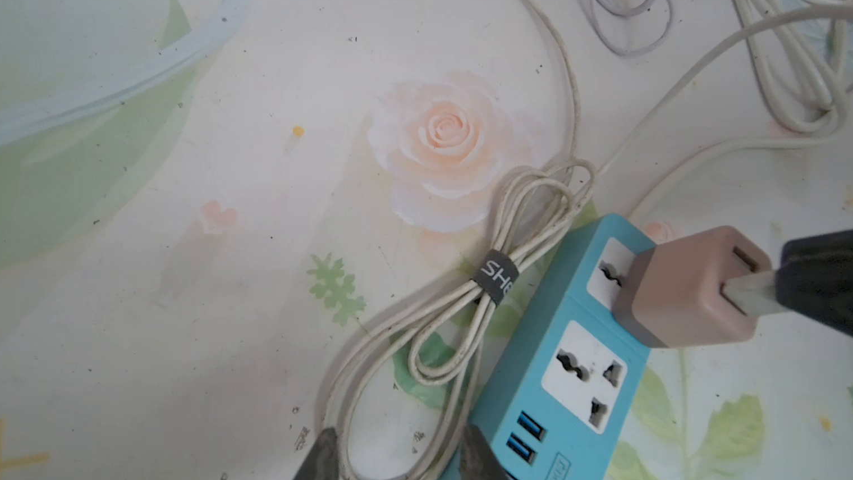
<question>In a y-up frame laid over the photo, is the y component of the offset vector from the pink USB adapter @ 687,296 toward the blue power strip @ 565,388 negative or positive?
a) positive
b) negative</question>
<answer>b) negative</answer>
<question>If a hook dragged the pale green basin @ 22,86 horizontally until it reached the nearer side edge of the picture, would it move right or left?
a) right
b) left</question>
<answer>b) left</answer>
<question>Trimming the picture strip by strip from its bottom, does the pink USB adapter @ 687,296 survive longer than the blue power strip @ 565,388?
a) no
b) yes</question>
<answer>b) yes</answer>
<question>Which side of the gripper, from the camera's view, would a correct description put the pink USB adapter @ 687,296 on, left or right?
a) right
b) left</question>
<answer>a) right</answer>
